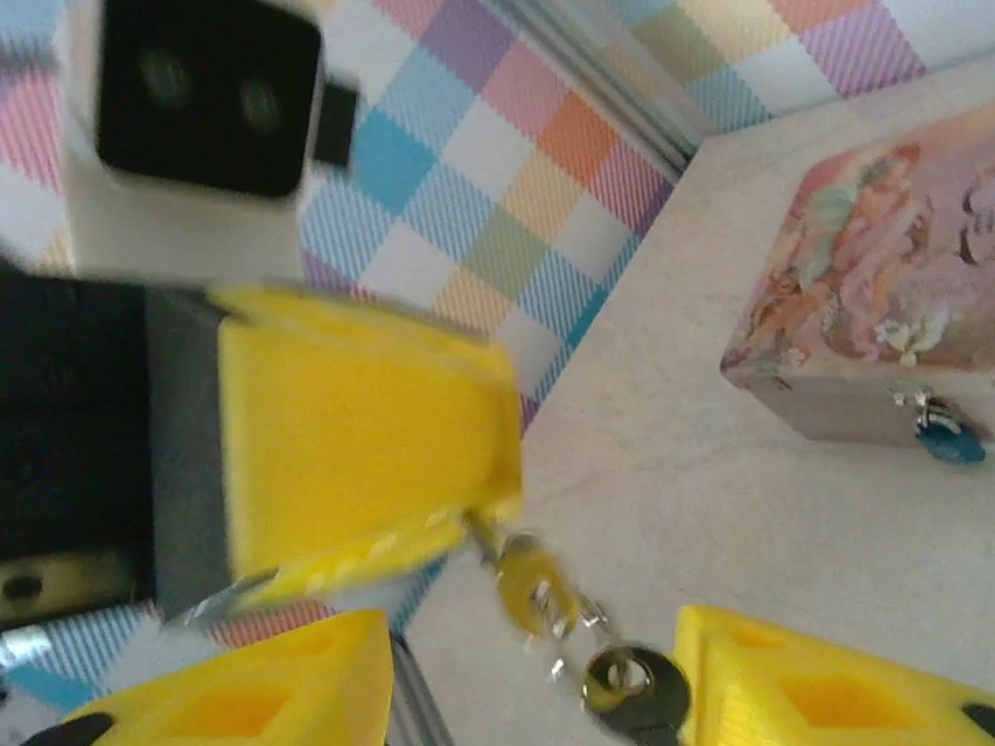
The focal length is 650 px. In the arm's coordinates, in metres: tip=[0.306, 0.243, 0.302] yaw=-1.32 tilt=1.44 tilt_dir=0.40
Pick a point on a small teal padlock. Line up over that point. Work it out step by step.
Small teal padlock: at (948, 435)
Where the gripper would land: (529, 641)
Error right in the picture ≈ 0.049 m
Error up in the picture ≈ 0.194 m
Picture right, in the arm's axes = (cos(yaw), sin(yaw)) = (cos(-1.32), sin(-1.32)) = (0.248, -0.969)
Picture up, in the arm's axes = (-sin(yaw), cos(yaw)) = (0.969, 0.248)
Move = error right × picture right + error up × picture up = 0.049 × (0.248, -0.969) + 0.194 × (0.969, 0.248) = (0.200, 0.001) m
New position = tip + move = (0.306, 0.243) + (0.200, 0.001) = (0.506, 0.244) m
Distance to move = √(0.200² + 0.001²) = 0.200 m
Already lined up (within 0.02 m)? 0.200 ≥ 0.02, so no
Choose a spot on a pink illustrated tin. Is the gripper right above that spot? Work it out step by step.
Pink illustrated tin: at (906, 297)
Where the gripper would land: (529, 641)
Error right in the picture ≈ 0.076 m
Error up in the picture ≈ 0.243 m
Picture right, in the arm's axes = (cos(yaw), sin(yaw)) = (cos(-1.32), sin(-1.32)) = (0.248, -0.969)
Picture up, in the arm's axes = (-sin(yaw), cos(yaw)) = (0.969, 0.248)
Move = error right × picture right + error up × picture up = 0.076 × (0.248, -0.969) + 0.243 × (0.969, 0.248) = (0.254, -0.013) m
New position = tip + move = (0.306, 0.243) + (0.254, -0.013) = (0.560, 0.230) m
Distance to move = √(0.254² + (-0.013)²) = 0.254 m
Lined up (within 0.02 m)? 0.254 ≥ 0.02, so no
